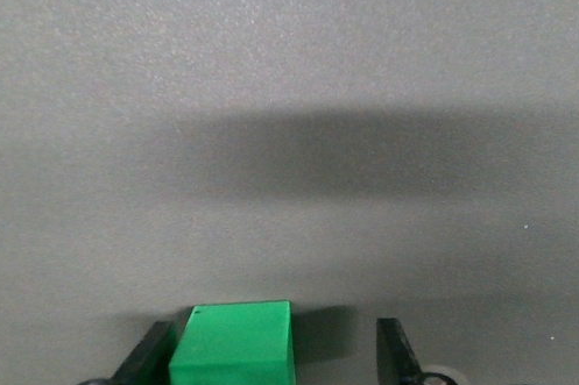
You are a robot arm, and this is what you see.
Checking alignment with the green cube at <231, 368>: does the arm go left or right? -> left
